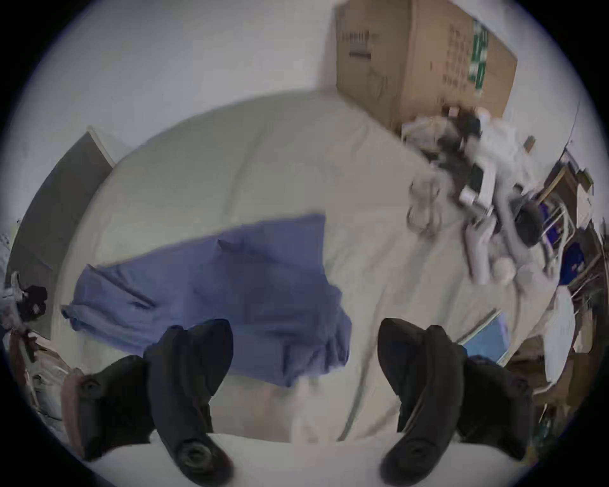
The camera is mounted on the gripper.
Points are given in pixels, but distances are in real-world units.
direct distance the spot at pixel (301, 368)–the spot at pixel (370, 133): 517 mm
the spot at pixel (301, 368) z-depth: 162 mm
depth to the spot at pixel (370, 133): 399 mm
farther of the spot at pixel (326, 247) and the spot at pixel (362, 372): The spot at pixel (326, 247)
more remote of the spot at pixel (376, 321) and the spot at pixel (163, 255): The spot at pixel (163, 255)
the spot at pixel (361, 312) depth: 197 mm
